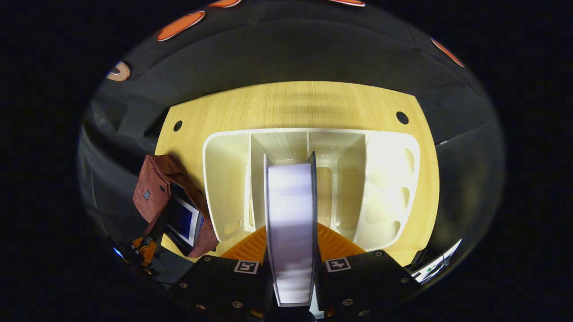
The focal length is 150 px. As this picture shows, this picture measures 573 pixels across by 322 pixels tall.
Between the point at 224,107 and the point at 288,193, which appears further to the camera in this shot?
the point at 224,107

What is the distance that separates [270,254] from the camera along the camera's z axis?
90mm

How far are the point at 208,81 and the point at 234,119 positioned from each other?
0.18 m

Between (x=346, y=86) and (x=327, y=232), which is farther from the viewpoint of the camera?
(x=346, y=86)

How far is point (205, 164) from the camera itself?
213 mm

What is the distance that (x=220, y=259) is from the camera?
6.6cm

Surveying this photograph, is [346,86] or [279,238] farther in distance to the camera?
[346,86]

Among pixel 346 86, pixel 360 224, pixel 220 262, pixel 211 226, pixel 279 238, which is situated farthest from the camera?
pixel 346 86

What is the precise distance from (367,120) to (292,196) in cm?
37.8

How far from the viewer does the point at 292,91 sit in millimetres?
405

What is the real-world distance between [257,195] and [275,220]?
0.12 m

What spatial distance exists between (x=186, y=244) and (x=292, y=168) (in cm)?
51.1

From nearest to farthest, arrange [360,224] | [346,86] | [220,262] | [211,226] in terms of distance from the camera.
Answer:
[220,262]
[360,224]
[211,226]
[346,86]

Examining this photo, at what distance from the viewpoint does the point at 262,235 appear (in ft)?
0.39

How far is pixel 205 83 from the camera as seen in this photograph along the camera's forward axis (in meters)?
0.34

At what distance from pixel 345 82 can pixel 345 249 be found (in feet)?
1.70

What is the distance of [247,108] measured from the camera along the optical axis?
412 mm

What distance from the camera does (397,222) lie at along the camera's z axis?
0.549 feet

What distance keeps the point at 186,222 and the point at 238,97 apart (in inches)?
19.50

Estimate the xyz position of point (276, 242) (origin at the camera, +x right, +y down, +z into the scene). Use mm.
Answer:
(-9, 72, 104)

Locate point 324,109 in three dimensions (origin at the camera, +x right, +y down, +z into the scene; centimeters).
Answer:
(10.7, -18.4, 38.2)

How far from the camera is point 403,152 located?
16.2 centimetres

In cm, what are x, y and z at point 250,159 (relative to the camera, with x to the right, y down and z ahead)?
(-5.3, -0.9, 20.4)
